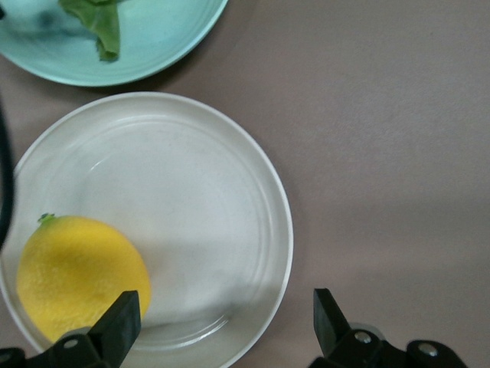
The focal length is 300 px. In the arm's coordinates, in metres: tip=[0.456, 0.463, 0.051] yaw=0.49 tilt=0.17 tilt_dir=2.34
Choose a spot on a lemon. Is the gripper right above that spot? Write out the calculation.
Lemon: pixel (80, 276)
Spot straight below the gripper: (233, 274)
Offset right in the picture ≈ -0.078 m
Offset up in the picture ≈ 0.011 m
Picture right, in the arm's axes = (cos(yaw), sin(yaw)) = (cos(0.49), sin(0.49)) = (0.882, 0.471)
Picture up, in the arm's axes = (-sin(yaw), cos(yaw)) = (-0.471, 0.882)
Move = offset right × picture right + offset up × picture up = -0.078 × (0.882, 0.471) + 0.011 × (-0.471, 0.882) = (-0.074, -0.027) m
Target = tip + move = (0.456, 0.463) + (-0.074, -0.027) = (0.382, 0.436) m
Distance to move = √((-0.074)² + (-0.027)²) = 0.079 m
Lined up (within 0.02 m)? 0.079 ≥ 0.02, so no
